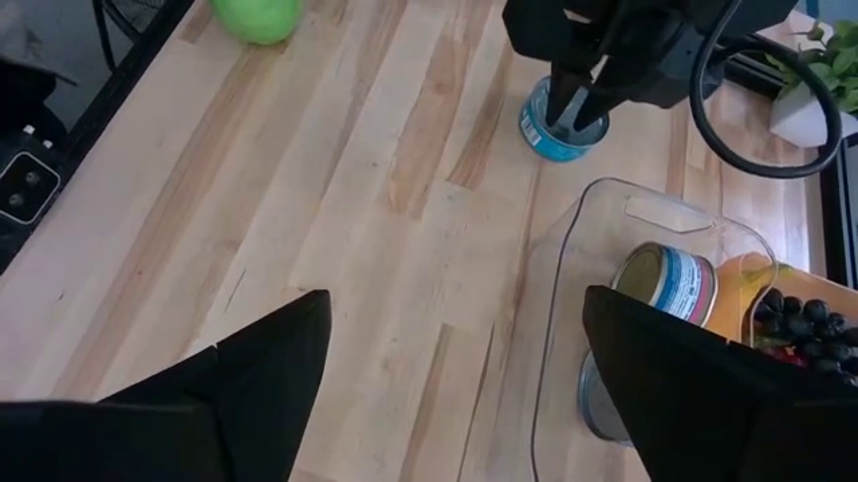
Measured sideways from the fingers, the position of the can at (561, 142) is 0.119 m right.
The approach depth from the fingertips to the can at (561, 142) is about 0.331 m.
